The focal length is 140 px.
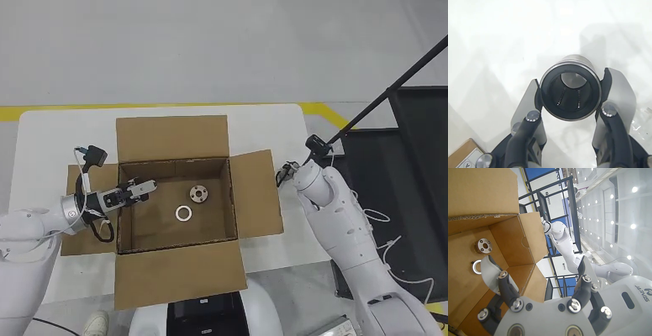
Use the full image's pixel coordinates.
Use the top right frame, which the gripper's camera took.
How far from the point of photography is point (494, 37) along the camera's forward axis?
0.203m

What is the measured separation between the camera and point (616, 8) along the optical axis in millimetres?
144

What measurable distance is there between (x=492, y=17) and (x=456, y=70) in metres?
0.107

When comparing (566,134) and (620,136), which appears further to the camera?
(566,134)

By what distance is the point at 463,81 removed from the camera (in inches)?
9.57

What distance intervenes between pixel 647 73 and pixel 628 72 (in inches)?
0.95

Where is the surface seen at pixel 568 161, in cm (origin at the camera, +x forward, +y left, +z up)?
(23.0, -2.9, -13.1)

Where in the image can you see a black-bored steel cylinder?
[570, 92]

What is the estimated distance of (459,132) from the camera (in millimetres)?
282

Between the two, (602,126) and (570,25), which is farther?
(570,25)

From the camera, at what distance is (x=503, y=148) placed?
8.2 centimetres

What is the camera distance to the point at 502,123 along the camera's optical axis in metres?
0.246

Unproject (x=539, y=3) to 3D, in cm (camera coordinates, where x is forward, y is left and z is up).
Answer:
(17.0, 1.4, 9.7)

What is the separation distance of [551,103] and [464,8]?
18.9cm

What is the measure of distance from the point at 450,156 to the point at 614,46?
0.959 ft

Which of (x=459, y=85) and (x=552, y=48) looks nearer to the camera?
(x=552, y=48)

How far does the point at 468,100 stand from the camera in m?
0.251

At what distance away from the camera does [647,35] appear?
0.141 meters
